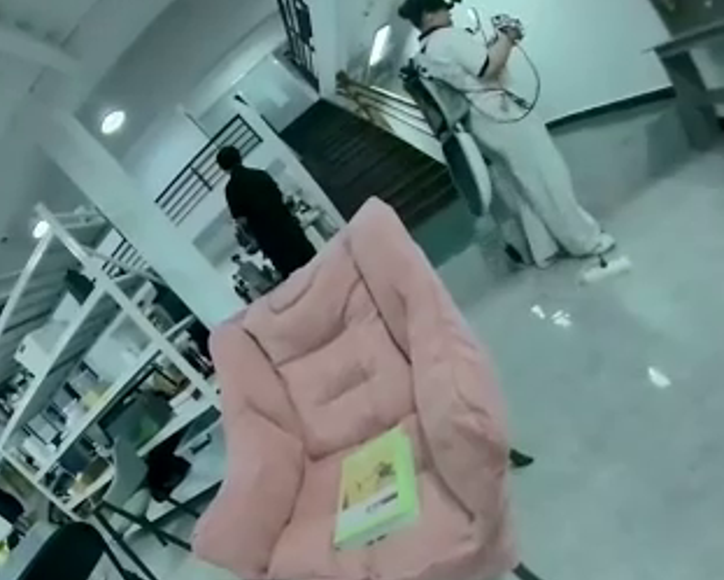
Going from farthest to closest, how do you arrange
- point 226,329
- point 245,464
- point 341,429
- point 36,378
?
point 36,378
point 226,329
point 341,429
point 245,464

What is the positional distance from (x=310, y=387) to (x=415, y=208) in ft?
10.964

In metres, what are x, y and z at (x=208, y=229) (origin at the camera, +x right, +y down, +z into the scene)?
(-2.308, -1.039, 5.304)

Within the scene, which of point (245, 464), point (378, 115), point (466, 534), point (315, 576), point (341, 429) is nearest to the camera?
point (466, 534)

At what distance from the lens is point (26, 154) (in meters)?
1.680

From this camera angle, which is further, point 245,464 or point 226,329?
point 226,329

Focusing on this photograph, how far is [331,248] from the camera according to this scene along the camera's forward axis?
36.48 inches

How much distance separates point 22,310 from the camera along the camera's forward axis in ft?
5.075

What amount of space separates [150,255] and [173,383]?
2.564 feet

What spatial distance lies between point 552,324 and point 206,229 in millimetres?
5038

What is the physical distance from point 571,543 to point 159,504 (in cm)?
223.1

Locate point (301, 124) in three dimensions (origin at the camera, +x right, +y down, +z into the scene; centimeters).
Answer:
(-82.0, -256.4, 551.2)

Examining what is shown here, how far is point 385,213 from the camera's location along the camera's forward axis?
0.838 meters

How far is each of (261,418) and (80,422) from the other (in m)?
1.693

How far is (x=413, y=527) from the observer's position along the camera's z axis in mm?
459

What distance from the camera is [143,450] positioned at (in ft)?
5.254

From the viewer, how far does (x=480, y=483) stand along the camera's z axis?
389mm

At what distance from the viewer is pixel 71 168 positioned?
1745 mm

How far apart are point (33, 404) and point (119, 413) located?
2.856 ft

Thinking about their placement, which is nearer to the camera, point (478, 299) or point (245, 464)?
point (245, 464)

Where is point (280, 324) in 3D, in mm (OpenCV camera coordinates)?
(-208, 86, 906)

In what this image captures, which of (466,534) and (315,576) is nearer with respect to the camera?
(466,534)

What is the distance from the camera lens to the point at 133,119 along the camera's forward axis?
4.153 m
